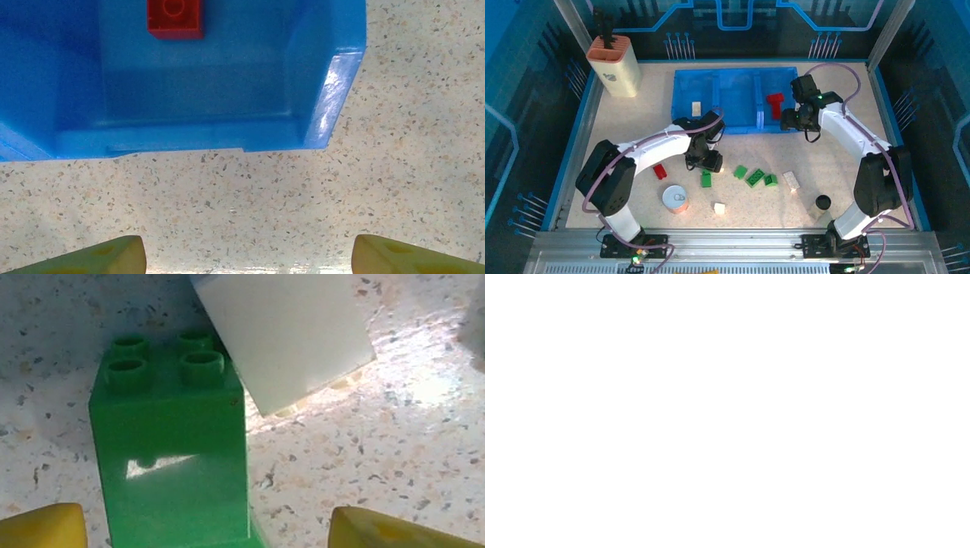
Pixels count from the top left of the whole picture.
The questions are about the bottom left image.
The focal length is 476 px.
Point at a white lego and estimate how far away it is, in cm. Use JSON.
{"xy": [283, 314], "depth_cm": 10.8}
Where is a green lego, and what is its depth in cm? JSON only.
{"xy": [169, 455], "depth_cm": 10.0}
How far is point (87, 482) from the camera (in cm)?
13.6
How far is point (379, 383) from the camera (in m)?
0.13
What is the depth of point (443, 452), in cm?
14.4
